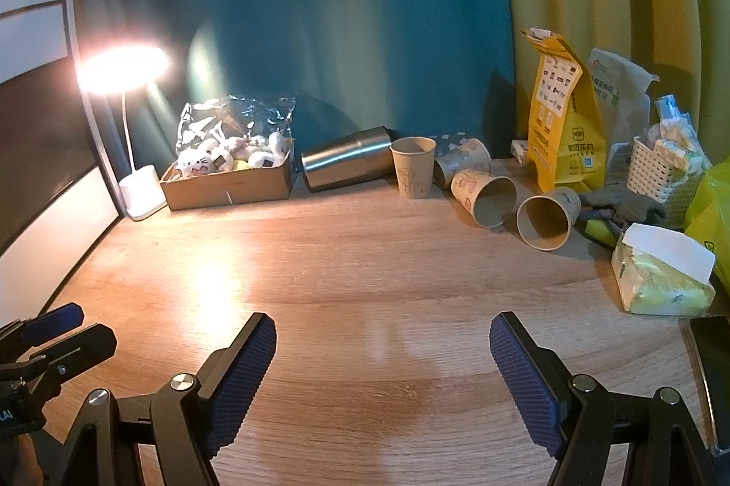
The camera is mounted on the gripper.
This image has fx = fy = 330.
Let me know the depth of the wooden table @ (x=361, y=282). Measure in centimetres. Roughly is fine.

37

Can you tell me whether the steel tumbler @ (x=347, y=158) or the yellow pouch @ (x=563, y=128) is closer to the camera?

yellow pouch

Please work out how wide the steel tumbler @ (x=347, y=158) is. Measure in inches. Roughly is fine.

3

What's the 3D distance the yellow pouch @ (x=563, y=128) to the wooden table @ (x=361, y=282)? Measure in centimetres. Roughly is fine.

34

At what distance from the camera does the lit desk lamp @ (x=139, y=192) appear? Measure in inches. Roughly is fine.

21

